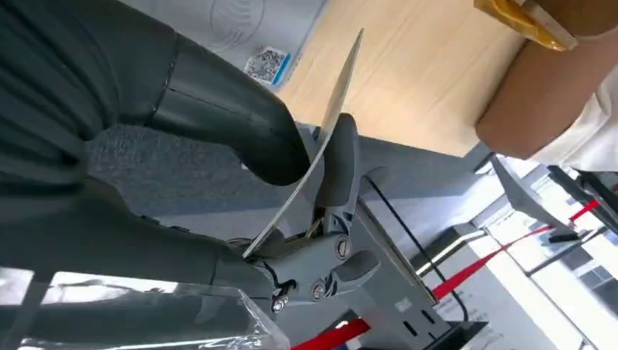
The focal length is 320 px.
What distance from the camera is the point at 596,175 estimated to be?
720 millimetres

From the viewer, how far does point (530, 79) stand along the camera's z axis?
0.377 metres

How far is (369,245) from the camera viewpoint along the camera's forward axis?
46.42 inches

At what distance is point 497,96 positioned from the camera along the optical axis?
441 millimetres

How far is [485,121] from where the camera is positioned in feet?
1.527

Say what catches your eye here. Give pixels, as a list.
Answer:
- white sensor [266,65]

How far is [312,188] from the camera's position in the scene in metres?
1.267

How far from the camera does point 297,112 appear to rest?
0.271m
